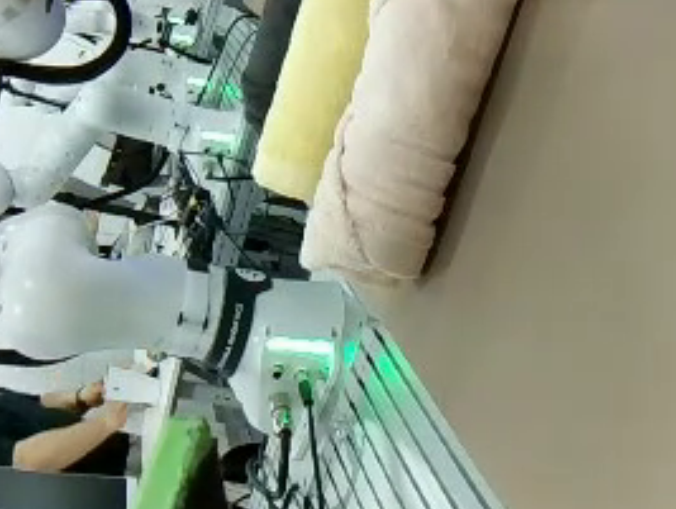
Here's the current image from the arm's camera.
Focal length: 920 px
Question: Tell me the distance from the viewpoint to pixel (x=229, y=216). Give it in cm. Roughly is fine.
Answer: I'd say 222 cm.

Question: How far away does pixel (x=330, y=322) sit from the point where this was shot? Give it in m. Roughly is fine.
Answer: 1.06 m, roughly.

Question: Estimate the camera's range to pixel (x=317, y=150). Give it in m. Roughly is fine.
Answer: It's about 0.67 m away.

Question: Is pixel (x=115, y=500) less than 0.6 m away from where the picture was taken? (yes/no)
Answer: No

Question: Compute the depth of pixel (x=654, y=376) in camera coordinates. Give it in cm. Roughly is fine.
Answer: It's 32 cm away.

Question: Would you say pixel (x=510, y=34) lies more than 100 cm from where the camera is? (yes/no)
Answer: No

